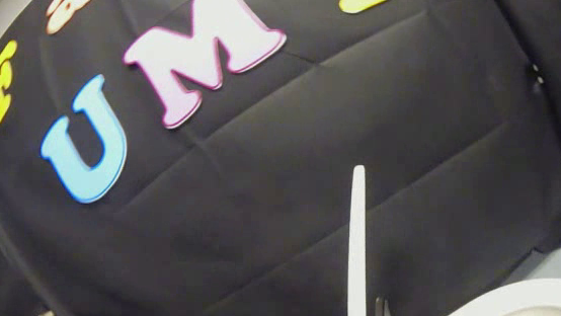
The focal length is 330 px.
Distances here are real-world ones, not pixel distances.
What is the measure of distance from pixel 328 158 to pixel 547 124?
613 mm

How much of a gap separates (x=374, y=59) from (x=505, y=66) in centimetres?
35.4

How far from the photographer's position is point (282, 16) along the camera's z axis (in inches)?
28.99

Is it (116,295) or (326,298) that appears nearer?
(326,298)

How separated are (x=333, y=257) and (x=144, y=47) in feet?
2.58

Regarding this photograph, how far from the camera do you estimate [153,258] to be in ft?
2.70

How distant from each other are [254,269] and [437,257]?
45.3cm

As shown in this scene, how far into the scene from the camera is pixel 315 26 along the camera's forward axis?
72.5 centimetres

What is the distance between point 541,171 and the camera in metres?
0.68

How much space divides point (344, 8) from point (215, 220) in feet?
2.12

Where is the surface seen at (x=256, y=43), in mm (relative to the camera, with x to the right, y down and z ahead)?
(-72, -306, 744)

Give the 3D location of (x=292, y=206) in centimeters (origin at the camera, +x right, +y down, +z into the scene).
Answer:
(2.4, 12.3, 74.3)

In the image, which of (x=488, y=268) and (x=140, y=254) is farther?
(x=140, y=254)

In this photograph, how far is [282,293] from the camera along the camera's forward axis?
765 mm

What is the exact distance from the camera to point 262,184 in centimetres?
75.1

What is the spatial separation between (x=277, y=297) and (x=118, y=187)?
530 millimetres

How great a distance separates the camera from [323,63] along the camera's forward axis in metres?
0.72

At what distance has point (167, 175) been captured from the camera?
0.80m

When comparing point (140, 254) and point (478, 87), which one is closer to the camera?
point (478, 87)

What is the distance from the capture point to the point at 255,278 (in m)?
0.77

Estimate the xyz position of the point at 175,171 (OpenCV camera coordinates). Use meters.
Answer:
(-0.260, 0.031, 0.790)
